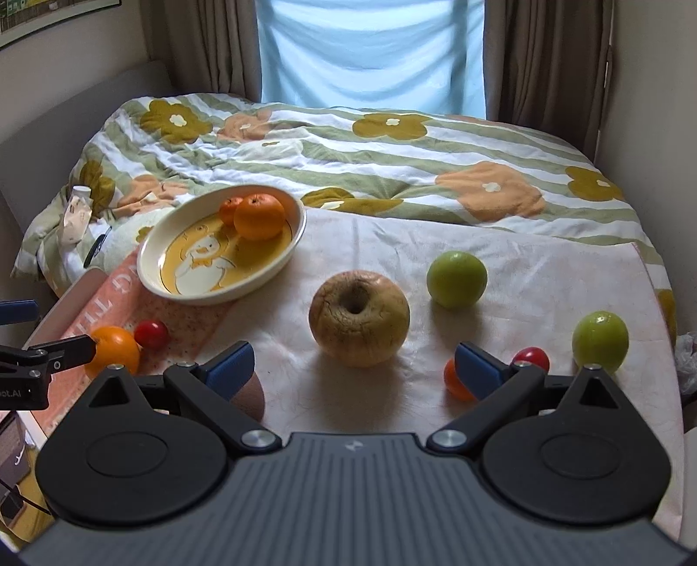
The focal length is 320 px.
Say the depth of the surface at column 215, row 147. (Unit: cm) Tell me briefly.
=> Its depth is about 106.3 centimeters.
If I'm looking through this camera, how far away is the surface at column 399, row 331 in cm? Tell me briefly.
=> The surface at column 399, row 331 sits about 21.9 centimeters away.
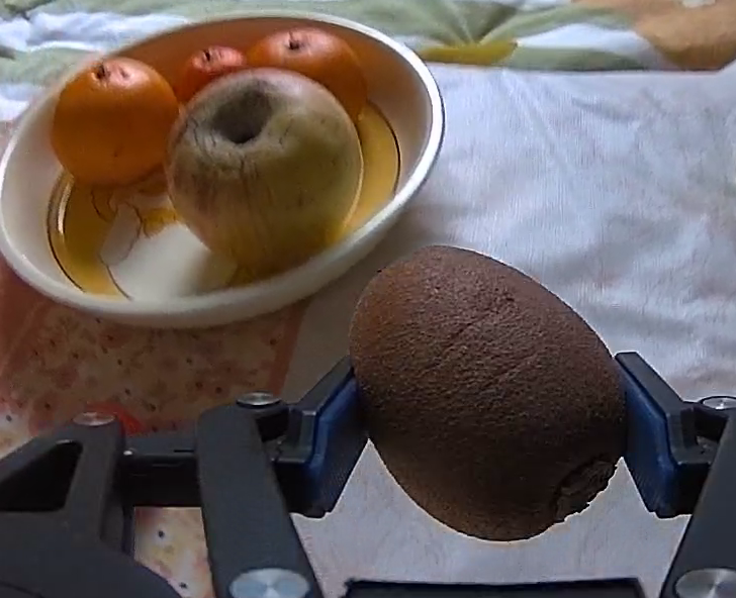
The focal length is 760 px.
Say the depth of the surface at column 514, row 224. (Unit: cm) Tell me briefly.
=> Its depth is about 29.9 centimeters.
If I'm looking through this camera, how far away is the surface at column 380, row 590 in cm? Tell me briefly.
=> The surface at column 380, row 590 sits about 6.9 centimeters away.
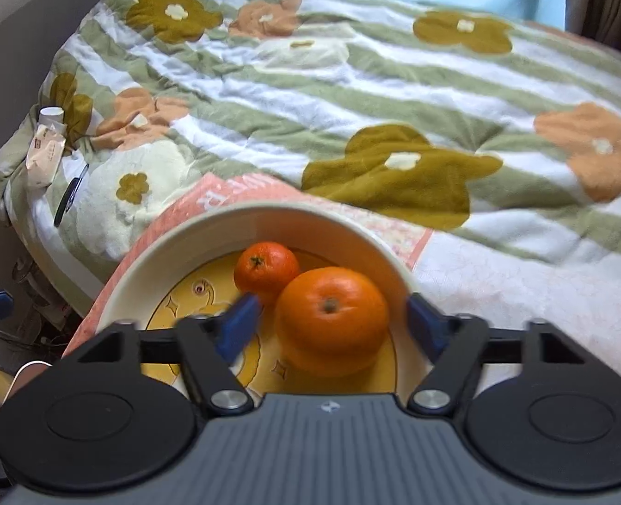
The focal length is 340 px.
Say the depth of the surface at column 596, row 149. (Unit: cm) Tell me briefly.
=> Its depth is about 44.7 centimeters.
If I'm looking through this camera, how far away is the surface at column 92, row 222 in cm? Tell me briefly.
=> The surface at column 92, row 222 sits about 53.8 centimeters away.
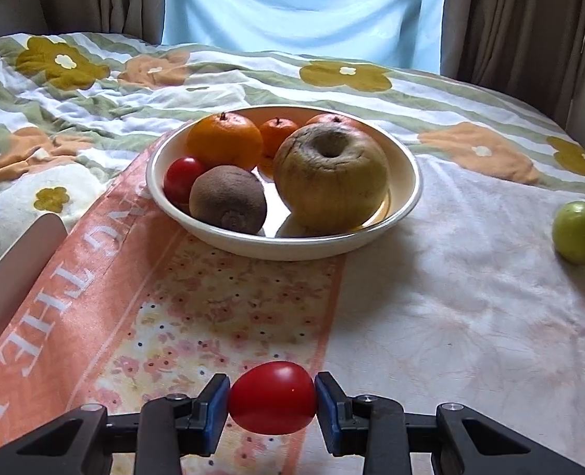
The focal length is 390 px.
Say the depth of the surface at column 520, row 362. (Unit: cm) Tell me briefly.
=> Its depth is about 19.4 centimeters.
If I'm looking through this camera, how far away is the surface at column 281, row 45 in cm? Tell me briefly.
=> The surface at column 281, row 45 sits about 145.1 centimeters away.
